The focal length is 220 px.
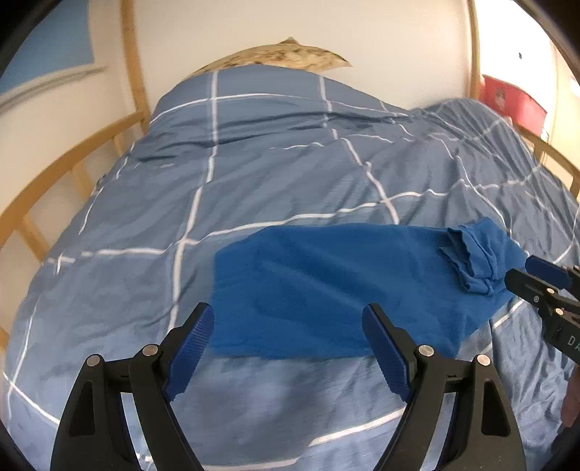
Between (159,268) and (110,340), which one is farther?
(159,268)

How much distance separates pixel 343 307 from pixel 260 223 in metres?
0.172

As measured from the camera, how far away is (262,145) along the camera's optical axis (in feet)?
1.664

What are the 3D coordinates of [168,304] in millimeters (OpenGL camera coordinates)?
(-151, -74, -247)

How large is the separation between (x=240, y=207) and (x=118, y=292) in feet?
0.760

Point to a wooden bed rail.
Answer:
[54, 174]

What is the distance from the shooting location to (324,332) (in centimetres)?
18.7

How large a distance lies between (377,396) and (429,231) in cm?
23.0

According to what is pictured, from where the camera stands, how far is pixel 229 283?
0.717 ft

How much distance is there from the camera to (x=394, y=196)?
33.5 centimetres

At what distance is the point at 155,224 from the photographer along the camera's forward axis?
1.106 feet

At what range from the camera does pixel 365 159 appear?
1.392ft

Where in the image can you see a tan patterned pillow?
(276, 58)

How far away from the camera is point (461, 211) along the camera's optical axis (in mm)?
321

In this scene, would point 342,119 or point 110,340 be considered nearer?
point 110,340

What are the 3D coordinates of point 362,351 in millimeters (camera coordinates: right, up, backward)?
(69, -97, -180)

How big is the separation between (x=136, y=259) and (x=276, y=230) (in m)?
0.229

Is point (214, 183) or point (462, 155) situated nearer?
point (214, 183)

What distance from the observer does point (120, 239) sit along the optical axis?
0.314 m
